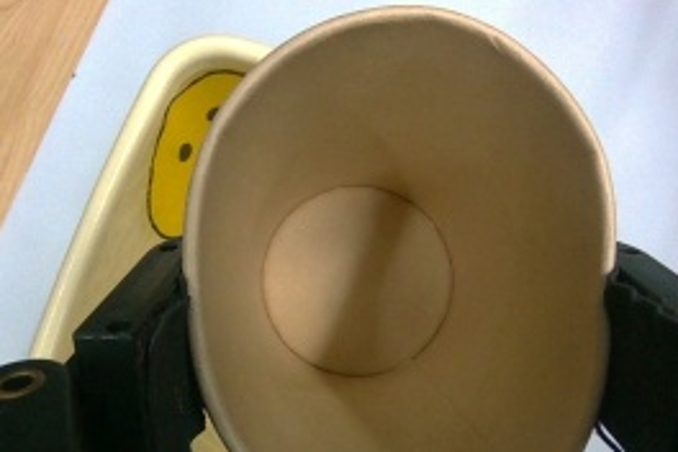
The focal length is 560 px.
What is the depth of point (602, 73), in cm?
36.1
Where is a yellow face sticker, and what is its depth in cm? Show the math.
Position in the image: (193, 106)
Edges: (153, 224), (212, 73)
Size in the image = √((212 - 153)² + (224 - 73)²) = 162 px
True size ≈ 6.7 cm
Distance = focal length · true size / size in the image = 560 · 6.7 / 162 = 23.2 cm
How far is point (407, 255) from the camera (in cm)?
15.6
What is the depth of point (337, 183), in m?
0.15
